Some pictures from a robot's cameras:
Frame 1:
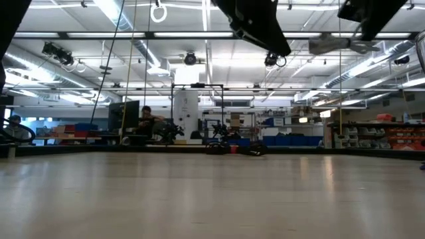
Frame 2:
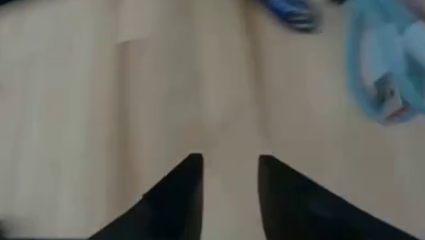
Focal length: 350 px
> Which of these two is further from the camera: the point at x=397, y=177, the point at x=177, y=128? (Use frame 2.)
the point at x=177, y=128
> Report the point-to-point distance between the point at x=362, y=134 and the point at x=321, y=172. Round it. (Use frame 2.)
0.04 m
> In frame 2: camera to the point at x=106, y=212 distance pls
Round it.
0.31 m
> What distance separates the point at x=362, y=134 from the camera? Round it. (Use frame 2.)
0.27 m
